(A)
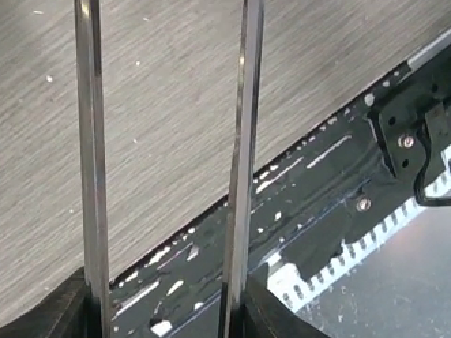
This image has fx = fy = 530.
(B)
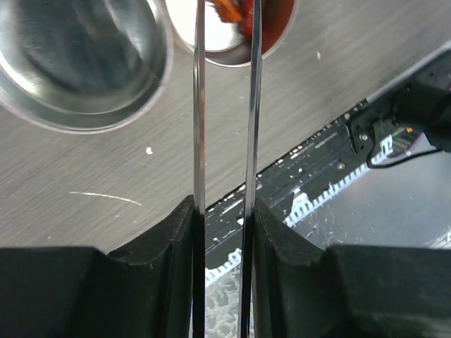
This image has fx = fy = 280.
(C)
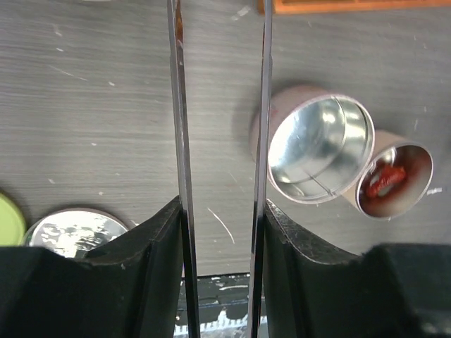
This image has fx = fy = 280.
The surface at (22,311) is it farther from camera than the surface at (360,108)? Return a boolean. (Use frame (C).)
False

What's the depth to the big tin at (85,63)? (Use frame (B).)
25.4 cm

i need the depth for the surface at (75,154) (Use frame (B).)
28.7 cm

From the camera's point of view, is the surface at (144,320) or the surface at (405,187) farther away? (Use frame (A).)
The surface at (405,187)

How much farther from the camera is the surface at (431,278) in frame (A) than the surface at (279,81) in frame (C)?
15.5 cm

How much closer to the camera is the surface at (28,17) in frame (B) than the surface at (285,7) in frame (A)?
10.6 cm

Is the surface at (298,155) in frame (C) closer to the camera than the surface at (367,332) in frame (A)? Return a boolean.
True

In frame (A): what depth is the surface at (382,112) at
38.8 cm

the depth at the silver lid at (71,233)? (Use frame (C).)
35.7 cm

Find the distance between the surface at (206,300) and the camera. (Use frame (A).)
38.0 cm

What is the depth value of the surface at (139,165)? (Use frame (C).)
34.3 cm

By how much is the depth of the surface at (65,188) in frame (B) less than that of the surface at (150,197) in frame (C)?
6.6 cm

